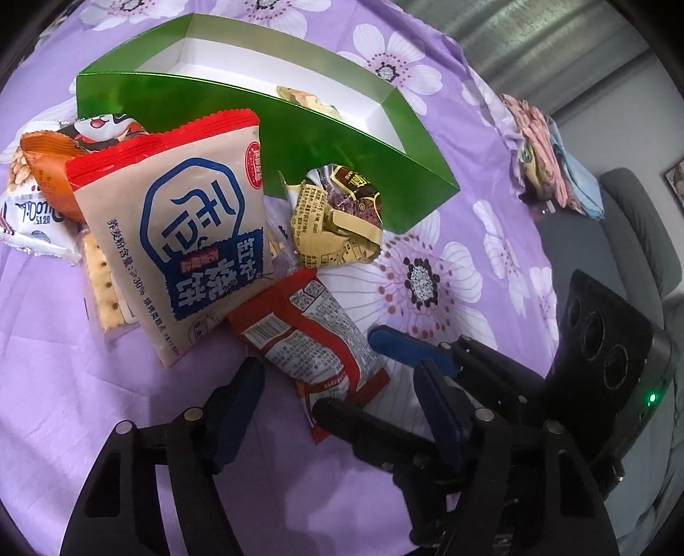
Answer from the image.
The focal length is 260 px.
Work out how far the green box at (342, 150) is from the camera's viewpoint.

Around 138 millimeters.

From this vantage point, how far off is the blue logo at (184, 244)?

Around 77 millimeters.

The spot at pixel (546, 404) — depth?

Around 106 millimeters.

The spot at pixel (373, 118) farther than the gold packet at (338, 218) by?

Around 166 millimeters.

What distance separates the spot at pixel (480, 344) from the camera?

Around 165 millimeters.

